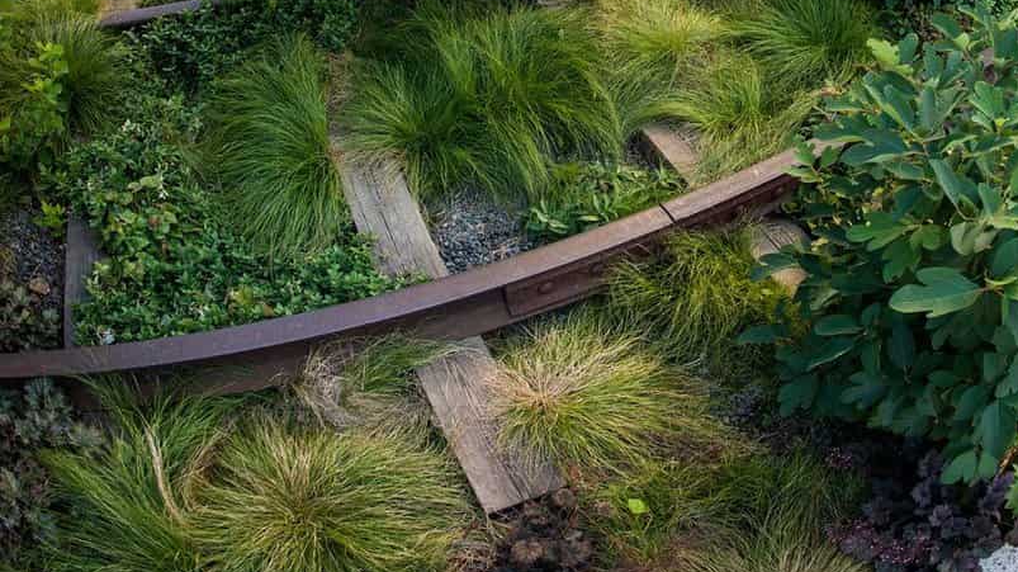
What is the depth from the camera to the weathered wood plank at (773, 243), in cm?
456.1
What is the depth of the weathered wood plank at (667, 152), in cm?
489.1
